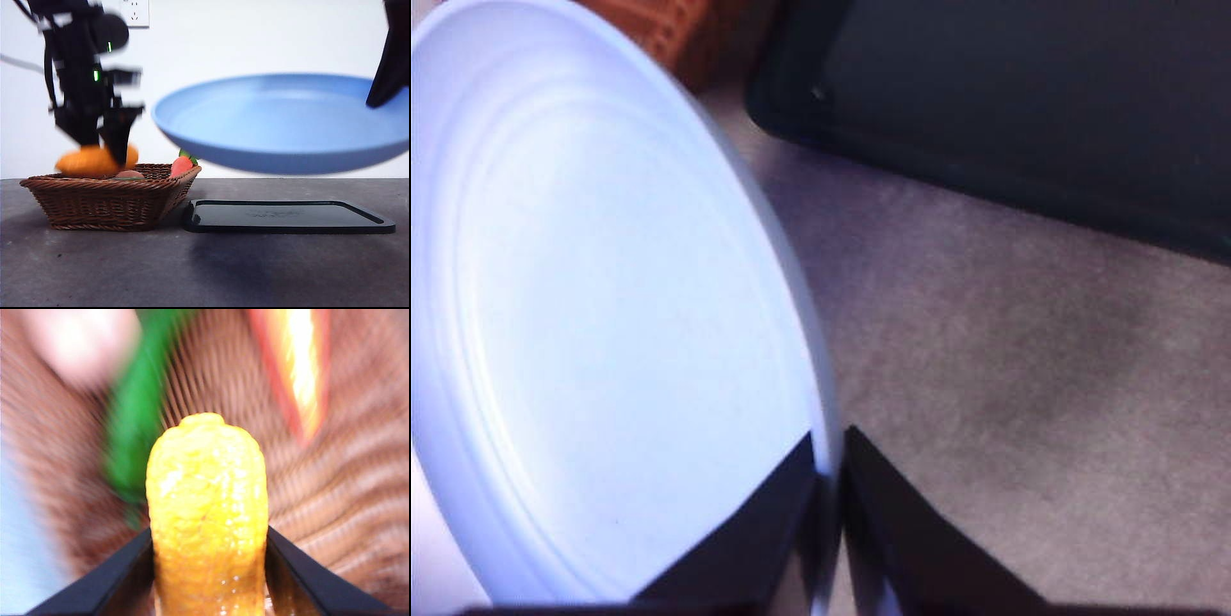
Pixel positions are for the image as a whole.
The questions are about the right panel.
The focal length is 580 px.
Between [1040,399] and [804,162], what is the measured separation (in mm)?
161

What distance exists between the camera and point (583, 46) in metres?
0.130

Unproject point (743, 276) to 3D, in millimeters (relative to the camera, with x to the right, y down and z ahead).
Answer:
(-19, -7, 127)

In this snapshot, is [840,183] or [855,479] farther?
[840,183]

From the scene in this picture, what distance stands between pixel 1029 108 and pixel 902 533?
223 millimetres

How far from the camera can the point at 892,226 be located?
0.890ft

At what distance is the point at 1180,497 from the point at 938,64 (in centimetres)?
20.8

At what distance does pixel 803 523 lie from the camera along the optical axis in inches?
3.30

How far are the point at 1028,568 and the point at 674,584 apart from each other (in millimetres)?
198

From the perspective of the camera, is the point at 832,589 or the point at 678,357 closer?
the point at 832,589

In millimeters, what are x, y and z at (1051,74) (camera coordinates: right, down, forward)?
(96, -101, 251)

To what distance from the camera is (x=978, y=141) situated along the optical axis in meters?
0.259

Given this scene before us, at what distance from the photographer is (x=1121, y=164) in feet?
0.768

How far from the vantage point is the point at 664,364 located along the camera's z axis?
14.8 centimetres

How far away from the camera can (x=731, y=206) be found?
4.91 inches

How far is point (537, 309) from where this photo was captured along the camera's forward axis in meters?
0.181

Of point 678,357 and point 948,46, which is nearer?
point 678,357

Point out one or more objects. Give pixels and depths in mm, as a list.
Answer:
- blue plate (605,321): 161 mm
